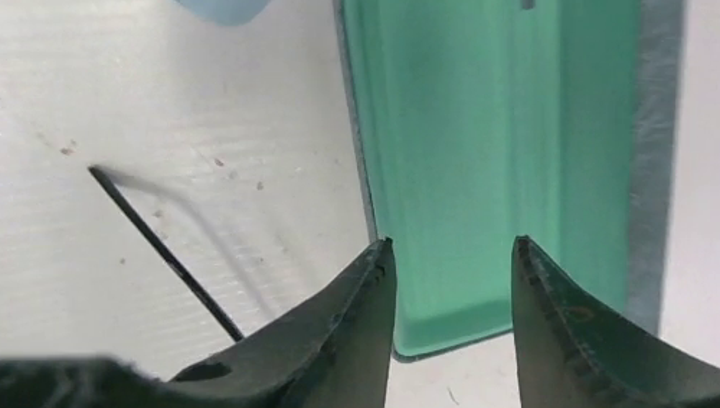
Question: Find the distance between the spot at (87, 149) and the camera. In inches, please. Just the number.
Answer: 8.8

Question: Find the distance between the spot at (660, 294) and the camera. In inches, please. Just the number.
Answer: 7.6

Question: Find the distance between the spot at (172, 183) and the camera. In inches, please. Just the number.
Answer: 9.2

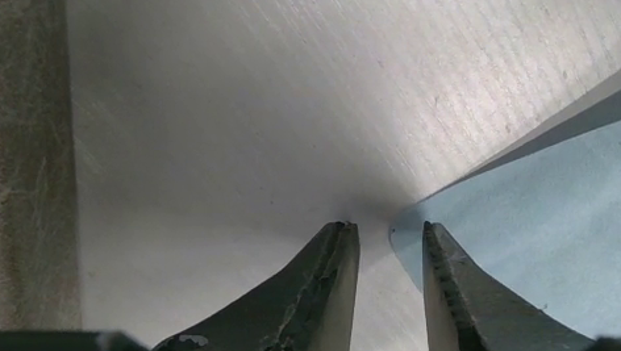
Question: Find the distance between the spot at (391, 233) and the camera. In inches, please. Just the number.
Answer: 6.1

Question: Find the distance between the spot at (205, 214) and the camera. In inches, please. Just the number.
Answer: 5.9

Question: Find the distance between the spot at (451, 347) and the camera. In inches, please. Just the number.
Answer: 2.8

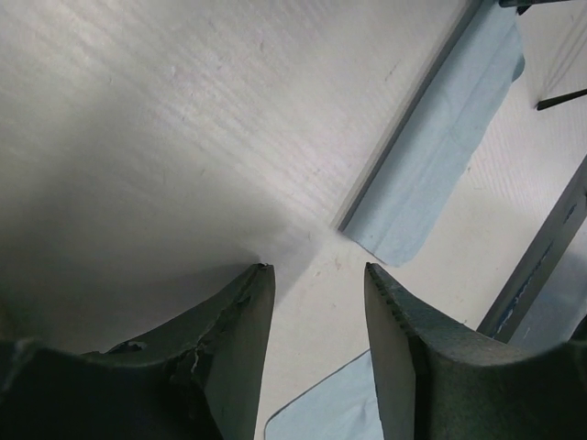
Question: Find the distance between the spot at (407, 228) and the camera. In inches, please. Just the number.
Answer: 8.2

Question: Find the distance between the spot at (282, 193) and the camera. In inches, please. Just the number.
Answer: 6.1

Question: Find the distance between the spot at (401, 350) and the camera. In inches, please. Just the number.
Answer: 3.2

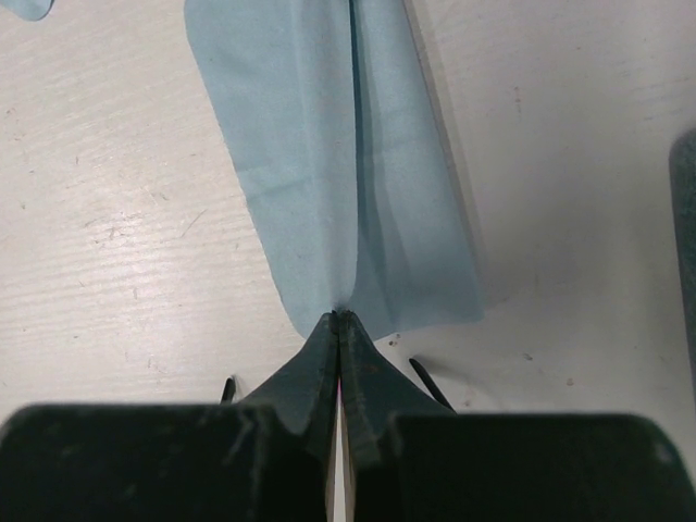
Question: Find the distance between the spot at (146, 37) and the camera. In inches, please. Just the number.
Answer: 6.5

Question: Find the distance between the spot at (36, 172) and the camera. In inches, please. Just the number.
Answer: 7.5

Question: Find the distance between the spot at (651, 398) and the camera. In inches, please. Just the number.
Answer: 6.3

